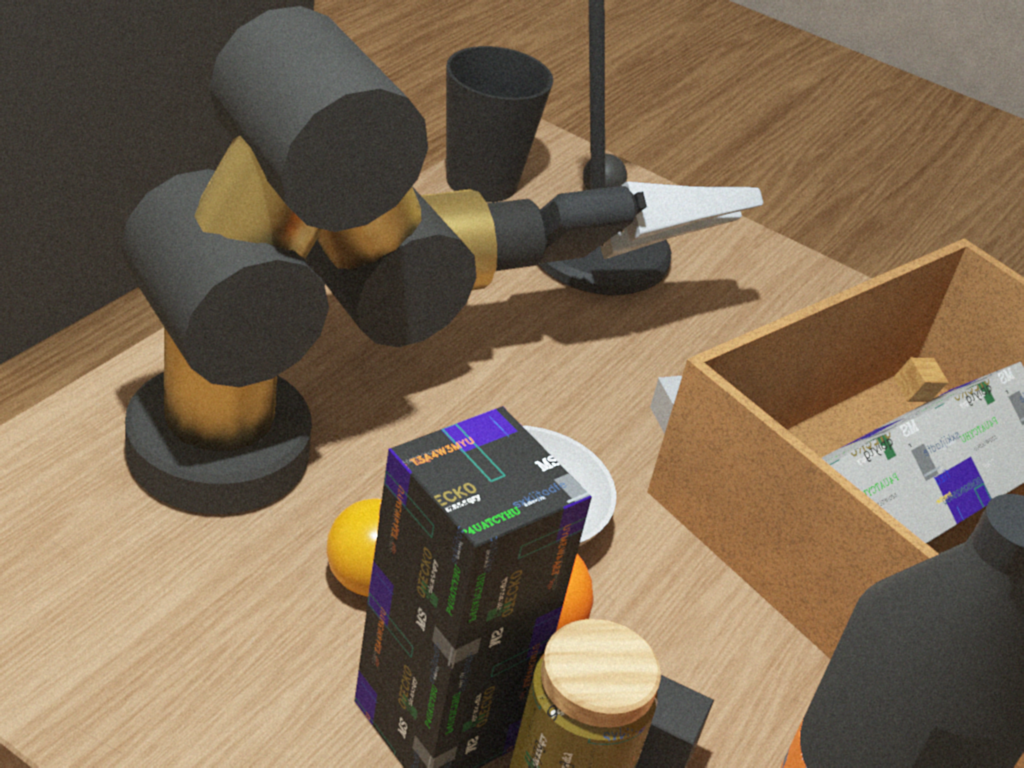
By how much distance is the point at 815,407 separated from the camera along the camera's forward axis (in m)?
1.071

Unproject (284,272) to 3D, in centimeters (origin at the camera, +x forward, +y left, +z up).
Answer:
(81.8, 13.0, 6.4)

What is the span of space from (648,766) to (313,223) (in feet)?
1.174

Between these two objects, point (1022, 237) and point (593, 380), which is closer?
point (593, 380)

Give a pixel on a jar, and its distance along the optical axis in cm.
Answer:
(589, 699), 69.1 cm

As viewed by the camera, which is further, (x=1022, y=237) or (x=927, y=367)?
(x=1022, y=237)

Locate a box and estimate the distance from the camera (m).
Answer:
(465, 589), 0.671 m

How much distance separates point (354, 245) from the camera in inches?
35.42

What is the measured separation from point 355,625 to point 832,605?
29.3cm

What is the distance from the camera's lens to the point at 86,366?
221.7 cm

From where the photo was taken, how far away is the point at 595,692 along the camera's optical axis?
695 mm

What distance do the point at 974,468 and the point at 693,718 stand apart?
0.968ft

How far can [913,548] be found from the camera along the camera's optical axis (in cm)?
81.6

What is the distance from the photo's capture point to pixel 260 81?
79.3cm

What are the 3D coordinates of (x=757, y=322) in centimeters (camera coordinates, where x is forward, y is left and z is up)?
(116.6, -20.0, 5.0)

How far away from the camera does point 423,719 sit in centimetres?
75.1

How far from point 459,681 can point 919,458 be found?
1.223 feet

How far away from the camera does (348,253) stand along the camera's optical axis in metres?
0.911

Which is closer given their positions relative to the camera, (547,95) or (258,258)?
(258,258)
